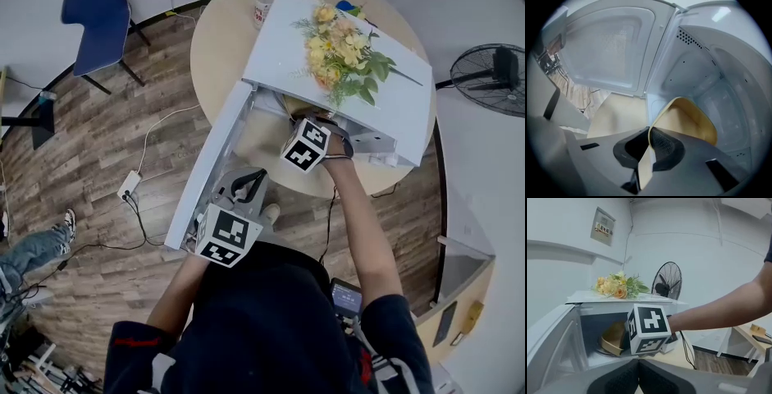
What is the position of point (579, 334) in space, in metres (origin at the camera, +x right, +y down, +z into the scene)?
(-0.166, 0.085, 0.158)

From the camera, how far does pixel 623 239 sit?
66.09 inches

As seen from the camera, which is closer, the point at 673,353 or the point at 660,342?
the point at 660,342

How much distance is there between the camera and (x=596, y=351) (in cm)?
26.4

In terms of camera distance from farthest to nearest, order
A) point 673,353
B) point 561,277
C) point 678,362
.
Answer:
point 561,277 > point 673,353 > point 678,362

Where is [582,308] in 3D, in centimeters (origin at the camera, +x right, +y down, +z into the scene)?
(-15.3, 2.2, 17.2)

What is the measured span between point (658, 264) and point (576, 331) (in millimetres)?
1738

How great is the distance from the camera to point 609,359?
0.815 ft

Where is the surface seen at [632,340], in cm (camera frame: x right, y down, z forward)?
(-3.2, 8.3, 15.2)

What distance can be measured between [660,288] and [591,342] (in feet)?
3.938

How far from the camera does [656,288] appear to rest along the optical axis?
1.430 m

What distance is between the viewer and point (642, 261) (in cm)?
179.5

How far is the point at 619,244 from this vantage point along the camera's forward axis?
159.5cm

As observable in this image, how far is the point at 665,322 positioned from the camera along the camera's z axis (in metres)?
0.164

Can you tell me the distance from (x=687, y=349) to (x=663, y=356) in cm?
17.1

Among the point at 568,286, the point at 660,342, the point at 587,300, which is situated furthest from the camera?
the point at 568,286

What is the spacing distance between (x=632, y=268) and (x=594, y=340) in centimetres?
171.6

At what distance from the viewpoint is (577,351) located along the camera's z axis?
0.131m

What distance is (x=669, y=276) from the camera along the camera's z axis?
1.347 m

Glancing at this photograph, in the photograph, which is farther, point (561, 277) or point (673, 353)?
point (561, 277)

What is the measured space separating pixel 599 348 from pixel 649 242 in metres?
1.952

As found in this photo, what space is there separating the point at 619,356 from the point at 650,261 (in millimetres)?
1741

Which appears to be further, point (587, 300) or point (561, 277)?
point (561, 277)
